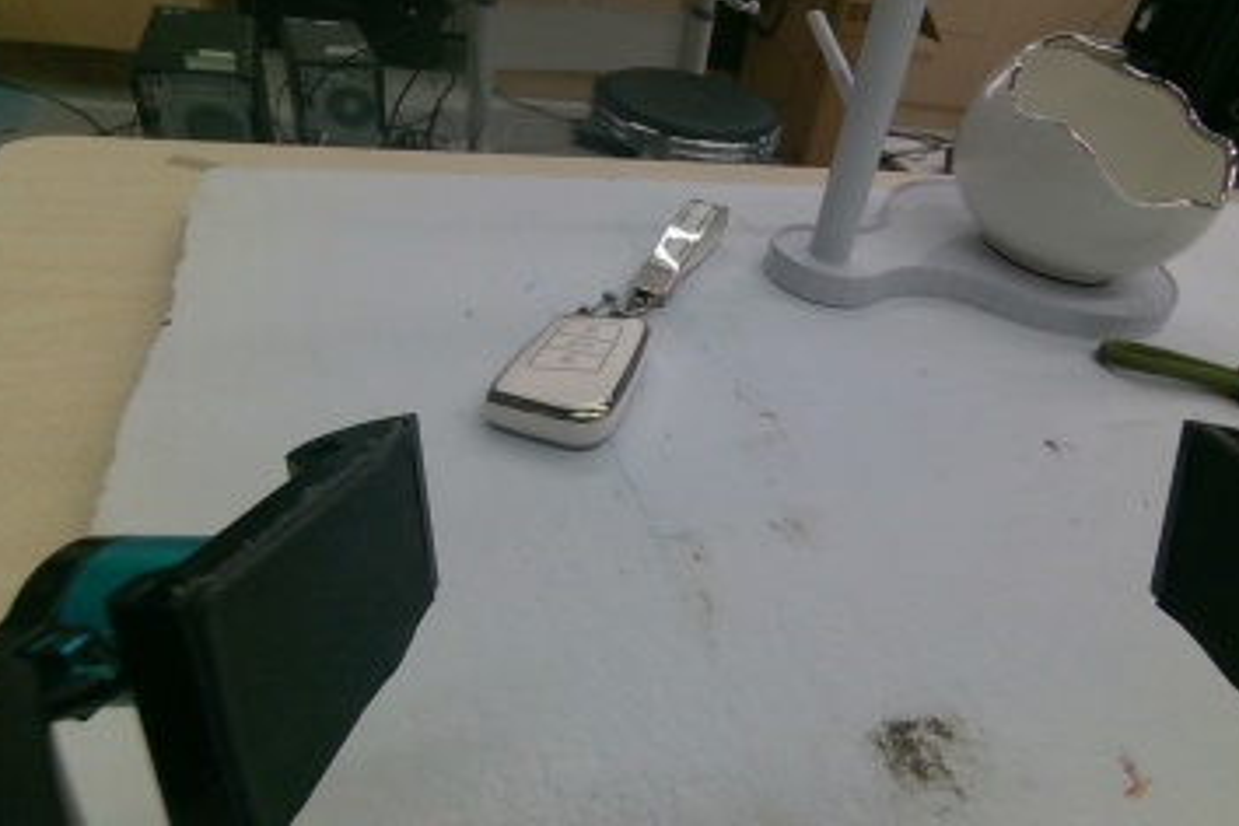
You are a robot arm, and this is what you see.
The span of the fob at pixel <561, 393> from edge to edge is 3.9 cm.
